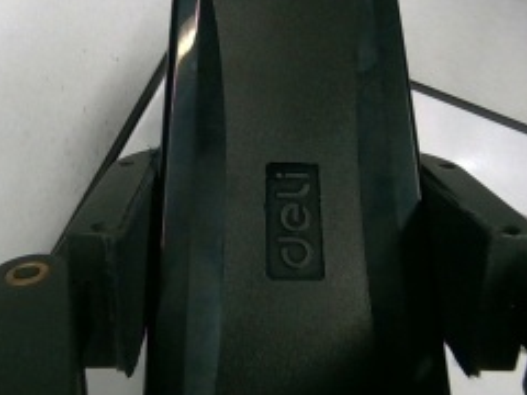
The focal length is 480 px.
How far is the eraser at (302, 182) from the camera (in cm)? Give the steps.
True size ≈ 4.2 cm
Edge pixels: (163, 182), (418, 182)
Apparent size = 418 - 163 = 255 px
Depth = focal length · true size / apparent size = 480 · 4.2 / 255 = 7.9 cm
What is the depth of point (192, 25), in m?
0.087
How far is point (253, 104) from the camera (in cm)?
8.2
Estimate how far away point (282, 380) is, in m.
0.069
